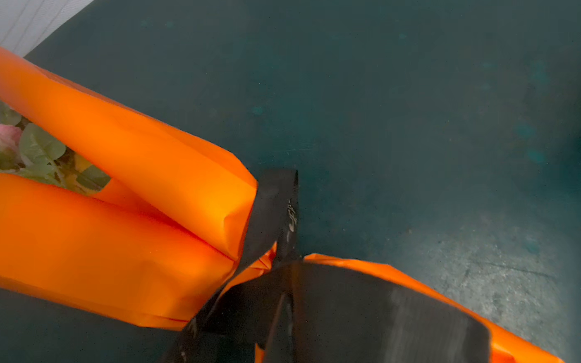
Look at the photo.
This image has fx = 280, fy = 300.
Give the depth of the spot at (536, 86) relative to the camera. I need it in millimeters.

292 millimeters

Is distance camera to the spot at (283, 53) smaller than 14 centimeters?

no

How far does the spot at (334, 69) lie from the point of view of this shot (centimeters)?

33.1 centimeters

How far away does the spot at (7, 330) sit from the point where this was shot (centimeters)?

24.7 centimeters

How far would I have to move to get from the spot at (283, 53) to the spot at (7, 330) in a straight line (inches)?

14.5 inches

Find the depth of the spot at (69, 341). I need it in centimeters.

23.9 centimeters

